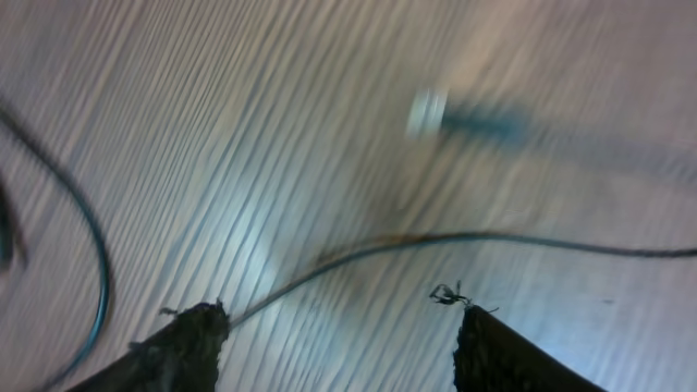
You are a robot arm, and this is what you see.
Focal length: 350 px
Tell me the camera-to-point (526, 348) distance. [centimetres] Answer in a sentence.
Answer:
Point (526, 348) sits 6.9 cm from the camera.
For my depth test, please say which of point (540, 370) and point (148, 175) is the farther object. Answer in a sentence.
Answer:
Given point (540, 370) and point (148, 175), the farther one from the lens is point (148, 175).
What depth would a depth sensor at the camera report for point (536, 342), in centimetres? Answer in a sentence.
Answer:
Measured from the camera, point (536, 342) is 22.9 cm away.
